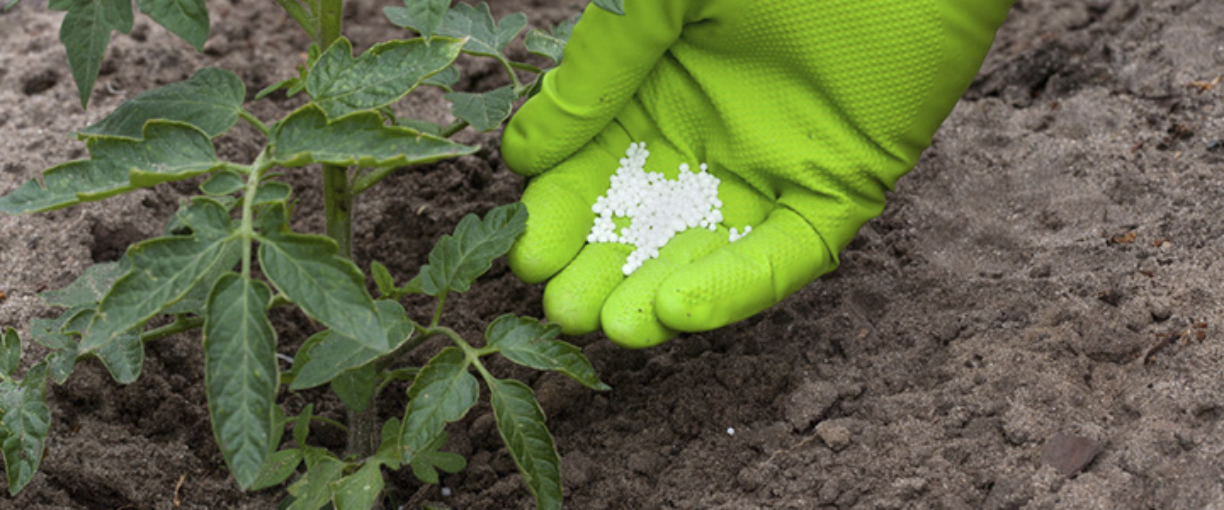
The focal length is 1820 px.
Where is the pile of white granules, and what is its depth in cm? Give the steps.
Location: (655, 206)
Endpoints: (595, 218), (718, 198)
Size in pixels = √((718 - 595)² + (218 - 198)²) = 125 px
Physical size ≈ 5.3 cm
Distance from the camera = focal length × physical size / size in pixels = 1820 × 5.3 / 125 = 77.2 cm
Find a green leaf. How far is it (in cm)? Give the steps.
Location: (240, 373)
Endpoints: (237, 274), (245, 487)
Size in pixels = √((245 - 237)² + (487 - 274)²) = 213 px
Physical size ≈ 6.8 cm
Distance from the camera = focal length × physical size / size in pixels = 1820 × 6.8 / 213 = 58.1 cm
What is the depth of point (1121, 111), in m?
0.89
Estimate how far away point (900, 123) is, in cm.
75.6
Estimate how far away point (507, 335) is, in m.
0.68
